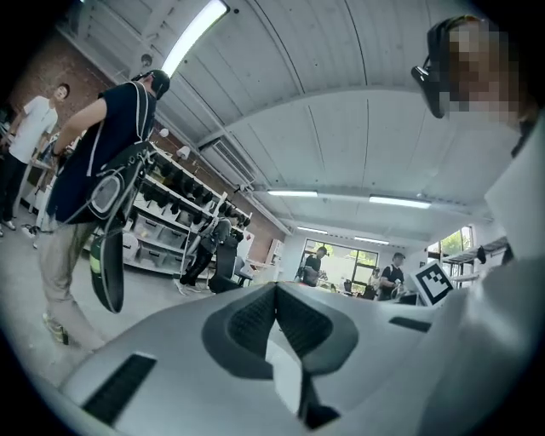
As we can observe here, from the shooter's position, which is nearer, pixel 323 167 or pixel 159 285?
pixel 159 285

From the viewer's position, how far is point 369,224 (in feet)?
11.276

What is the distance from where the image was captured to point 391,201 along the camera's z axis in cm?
173.2

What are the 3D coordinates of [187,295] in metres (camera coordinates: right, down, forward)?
(-1.329, 1.221, 1.620)

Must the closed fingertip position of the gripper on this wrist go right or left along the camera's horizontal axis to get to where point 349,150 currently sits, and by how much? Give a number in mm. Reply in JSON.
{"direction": "right", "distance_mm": 1182}

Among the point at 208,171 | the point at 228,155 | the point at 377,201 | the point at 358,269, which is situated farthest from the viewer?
the point at 358,269

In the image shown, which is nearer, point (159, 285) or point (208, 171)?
point (159, 285)

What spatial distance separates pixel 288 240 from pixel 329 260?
6.818 feet

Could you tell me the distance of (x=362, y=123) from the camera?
1.208 m

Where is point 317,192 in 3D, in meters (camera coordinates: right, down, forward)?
(0.882, -0.504, 2.406)

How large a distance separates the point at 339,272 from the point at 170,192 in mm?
6159

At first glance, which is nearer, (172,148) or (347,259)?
(172,148)

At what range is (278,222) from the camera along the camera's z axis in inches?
192.45

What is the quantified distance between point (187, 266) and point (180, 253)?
0.329 metres

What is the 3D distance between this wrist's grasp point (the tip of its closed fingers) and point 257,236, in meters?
4.613

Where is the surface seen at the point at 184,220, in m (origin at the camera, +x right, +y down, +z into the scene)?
(-1.560, 0.028, 2.017)

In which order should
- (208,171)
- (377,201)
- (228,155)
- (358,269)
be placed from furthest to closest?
(358,269) → (208,171) → (228,155) → (377,201)

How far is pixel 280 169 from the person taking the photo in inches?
107.15

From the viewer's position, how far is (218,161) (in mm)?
2578

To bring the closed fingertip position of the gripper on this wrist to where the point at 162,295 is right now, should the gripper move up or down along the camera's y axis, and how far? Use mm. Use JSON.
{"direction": "down", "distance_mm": 1002}

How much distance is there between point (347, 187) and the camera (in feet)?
8.092

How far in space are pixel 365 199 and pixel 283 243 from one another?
14.094 feet

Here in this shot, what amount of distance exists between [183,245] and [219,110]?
243.4 cm

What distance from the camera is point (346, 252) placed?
5065 millimetres

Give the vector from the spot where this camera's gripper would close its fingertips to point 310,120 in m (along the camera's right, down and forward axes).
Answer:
(0.513, -1.397, 1.351)

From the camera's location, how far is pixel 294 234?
5.948 metres

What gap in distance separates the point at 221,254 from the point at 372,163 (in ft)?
8.914
